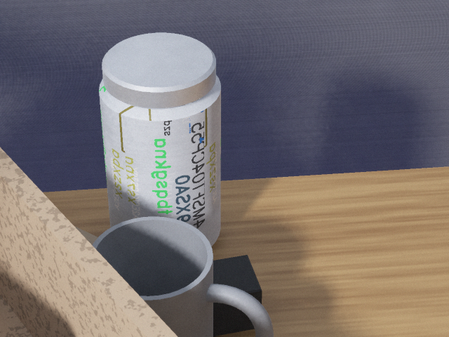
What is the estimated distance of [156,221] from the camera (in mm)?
557

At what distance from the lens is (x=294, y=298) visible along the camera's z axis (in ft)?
2.072

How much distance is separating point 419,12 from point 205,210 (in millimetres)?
534

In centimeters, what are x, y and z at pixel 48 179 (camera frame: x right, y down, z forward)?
(-20.6, 1.3, 115.8)

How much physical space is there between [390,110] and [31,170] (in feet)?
1.392

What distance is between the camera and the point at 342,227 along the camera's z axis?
688mm

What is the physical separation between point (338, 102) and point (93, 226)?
51.6 centimetres

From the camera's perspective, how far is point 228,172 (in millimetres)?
1181

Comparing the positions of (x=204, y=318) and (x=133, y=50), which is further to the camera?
(x=133, y=50)

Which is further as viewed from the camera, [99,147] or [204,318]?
[99,147]

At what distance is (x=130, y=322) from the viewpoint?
1.476 feet

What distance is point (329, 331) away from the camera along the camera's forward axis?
1.995ft

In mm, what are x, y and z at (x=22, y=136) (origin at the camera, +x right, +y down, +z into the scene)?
(-230, -36, 1118)

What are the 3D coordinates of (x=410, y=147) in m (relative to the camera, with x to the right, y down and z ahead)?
(0.225, -0.026, 1.188)

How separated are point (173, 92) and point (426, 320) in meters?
0.213

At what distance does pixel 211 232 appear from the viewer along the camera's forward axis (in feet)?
2.145

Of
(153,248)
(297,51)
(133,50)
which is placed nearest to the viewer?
(153,248)

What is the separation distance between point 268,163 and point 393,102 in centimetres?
16.4

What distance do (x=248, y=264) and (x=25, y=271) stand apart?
13.6cm

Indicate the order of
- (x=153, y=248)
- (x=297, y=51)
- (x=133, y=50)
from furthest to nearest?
1. (x=297, y=51)
2. (x=133, y=50)
3. (x=153, y=248)

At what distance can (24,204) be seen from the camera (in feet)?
1.700

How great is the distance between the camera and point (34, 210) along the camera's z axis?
1.677ft
